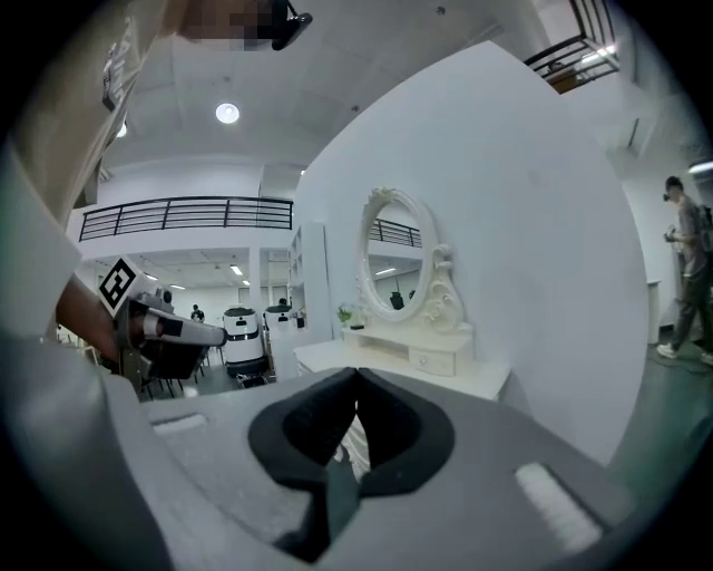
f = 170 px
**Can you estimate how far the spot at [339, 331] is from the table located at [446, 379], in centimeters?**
About 135.0 centimeters.

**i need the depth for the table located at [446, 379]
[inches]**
It's 18.5 inches away.

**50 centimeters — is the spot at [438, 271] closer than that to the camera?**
No.

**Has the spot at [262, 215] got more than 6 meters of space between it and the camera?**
No.

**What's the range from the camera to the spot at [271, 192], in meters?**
Roughly 4.195 meters from the viewpoint.

